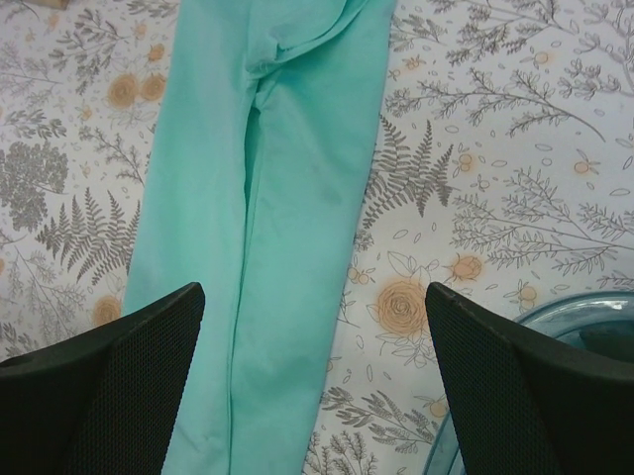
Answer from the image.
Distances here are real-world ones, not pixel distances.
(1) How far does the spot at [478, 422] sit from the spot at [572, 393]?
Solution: About 4.3 centimeters
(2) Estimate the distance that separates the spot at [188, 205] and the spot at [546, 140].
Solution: About 30.2 centimeters
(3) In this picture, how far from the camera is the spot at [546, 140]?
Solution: About 28.3 centimeters
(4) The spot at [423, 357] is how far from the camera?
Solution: About 29.2 centimeters
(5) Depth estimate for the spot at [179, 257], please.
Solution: About 34.7 centimeters
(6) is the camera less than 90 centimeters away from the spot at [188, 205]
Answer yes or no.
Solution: Yes
